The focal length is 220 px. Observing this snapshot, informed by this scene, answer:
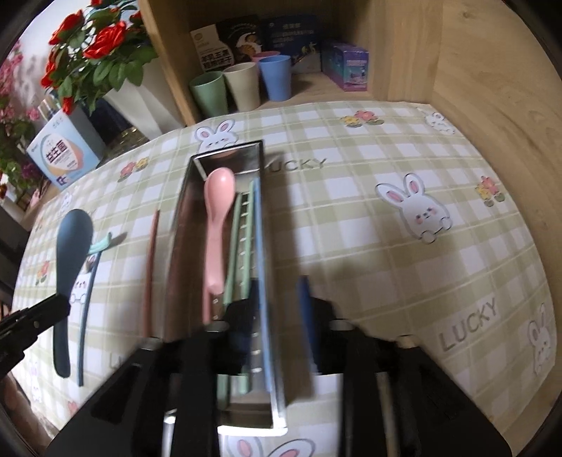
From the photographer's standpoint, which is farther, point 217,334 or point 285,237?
point 285,237

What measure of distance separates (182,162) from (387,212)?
0.308 m

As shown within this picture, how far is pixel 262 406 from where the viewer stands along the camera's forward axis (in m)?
0.136

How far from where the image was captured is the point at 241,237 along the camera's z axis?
8.82 inches

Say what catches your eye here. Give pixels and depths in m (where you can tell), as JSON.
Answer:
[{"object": "wooden wall", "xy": [509, 105]}, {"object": "pink spoon", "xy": [216, 214], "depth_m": 0.224}, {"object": "tray", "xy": [183, 225], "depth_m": 0.207}, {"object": "held blue spoon", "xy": [70, 264]}]

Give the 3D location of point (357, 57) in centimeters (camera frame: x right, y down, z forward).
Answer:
(18.5, -40.4, 35.1)

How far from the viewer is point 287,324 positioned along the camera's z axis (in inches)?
6.76

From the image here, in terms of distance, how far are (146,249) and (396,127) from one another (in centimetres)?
42.5

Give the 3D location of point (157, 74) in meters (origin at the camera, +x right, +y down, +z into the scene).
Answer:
(-0.223, -0.296, 0.276)

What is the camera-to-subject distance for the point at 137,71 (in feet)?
0.694

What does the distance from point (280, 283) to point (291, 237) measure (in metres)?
0.048

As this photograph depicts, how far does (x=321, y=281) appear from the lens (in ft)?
0.615

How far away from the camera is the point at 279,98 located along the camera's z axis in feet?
1.402

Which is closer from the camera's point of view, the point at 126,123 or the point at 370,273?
the point at 370,273

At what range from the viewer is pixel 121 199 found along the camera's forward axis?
0.301 metres

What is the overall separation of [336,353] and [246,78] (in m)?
0.469

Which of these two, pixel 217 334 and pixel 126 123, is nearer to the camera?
pixel 217 334

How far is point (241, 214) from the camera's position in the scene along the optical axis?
0.240 metres
